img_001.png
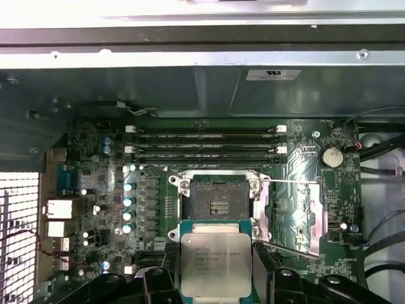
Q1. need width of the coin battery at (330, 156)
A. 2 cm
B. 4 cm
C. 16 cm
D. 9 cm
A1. A

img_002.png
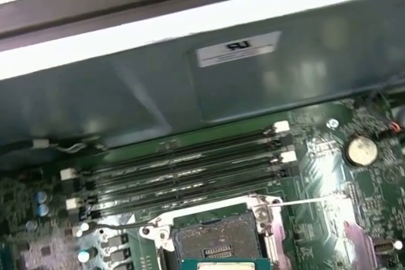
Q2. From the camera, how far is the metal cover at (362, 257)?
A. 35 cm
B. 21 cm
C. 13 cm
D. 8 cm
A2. B

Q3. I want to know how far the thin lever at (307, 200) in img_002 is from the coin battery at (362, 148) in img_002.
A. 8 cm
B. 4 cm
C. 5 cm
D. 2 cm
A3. C

